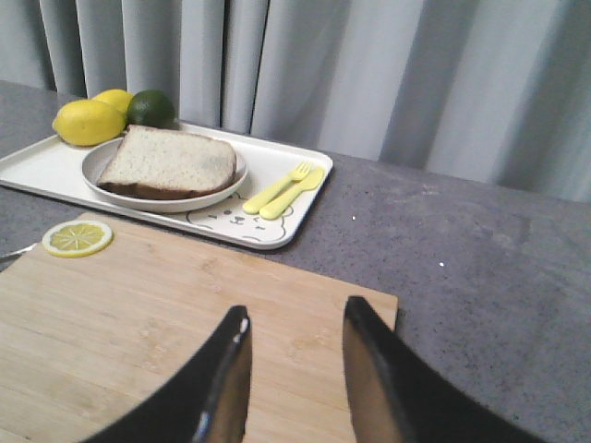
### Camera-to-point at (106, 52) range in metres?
about 0.803 meters

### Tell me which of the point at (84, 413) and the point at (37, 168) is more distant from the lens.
the point at (37, 168)

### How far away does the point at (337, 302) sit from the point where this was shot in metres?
about 0.393 meters

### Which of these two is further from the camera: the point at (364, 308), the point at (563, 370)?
the point at (563, 370)

